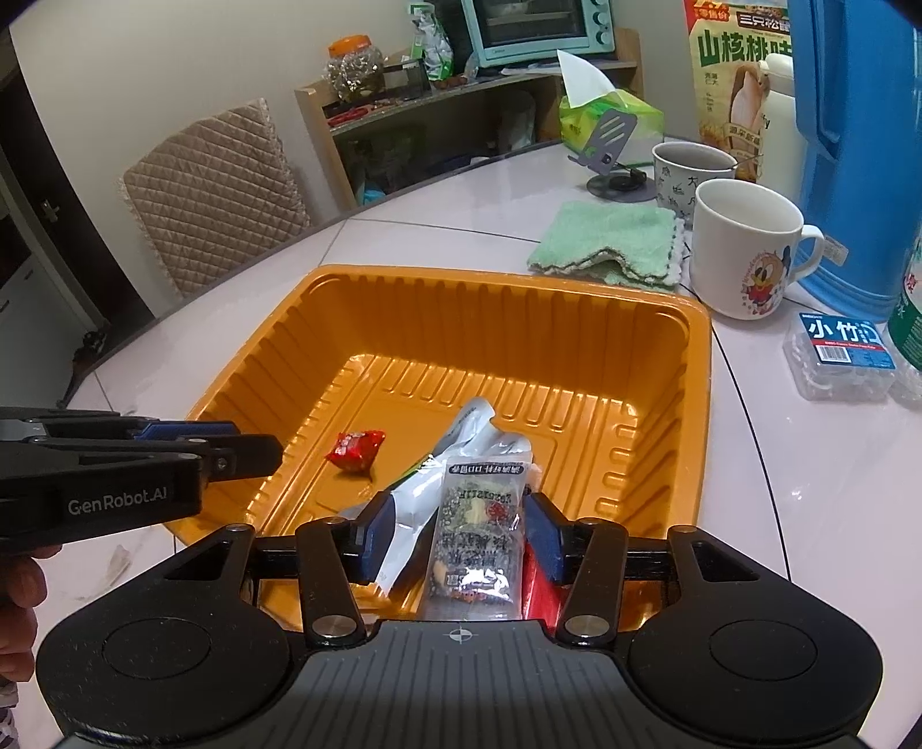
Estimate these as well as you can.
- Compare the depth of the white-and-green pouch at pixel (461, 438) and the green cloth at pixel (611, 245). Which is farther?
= green cloth
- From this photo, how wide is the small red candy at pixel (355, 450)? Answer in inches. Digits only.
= 1.0
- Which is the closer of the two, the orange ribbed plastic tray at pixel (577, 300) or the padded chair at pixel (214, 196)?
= orange ribbed plastic tray
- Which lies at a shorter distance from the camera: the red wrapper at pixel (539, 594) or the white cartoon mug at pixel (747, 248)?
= red wrapper
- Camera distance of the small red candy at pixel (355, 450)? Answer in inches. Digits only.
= 9.6
